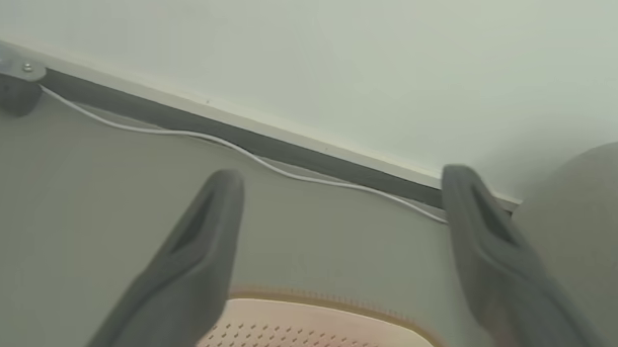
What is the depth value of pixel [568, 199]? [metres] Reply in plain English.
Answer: Depth: 0.682 m.
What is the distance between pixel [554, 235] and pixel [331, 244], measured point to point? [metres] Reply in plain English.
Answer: approx 0.331 m
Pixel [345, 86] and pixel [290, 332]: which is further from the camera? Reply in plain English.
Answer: My answer is pixel [345, 86].
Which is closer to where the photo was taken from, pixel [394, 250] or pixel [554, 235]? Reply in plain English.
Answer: pixel [554, 235]
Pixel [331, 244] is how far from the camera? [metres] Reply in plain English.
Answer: 0.782 m or so.
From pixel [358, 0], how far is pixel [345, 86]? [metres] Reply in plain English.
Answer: Around 0.145 m.
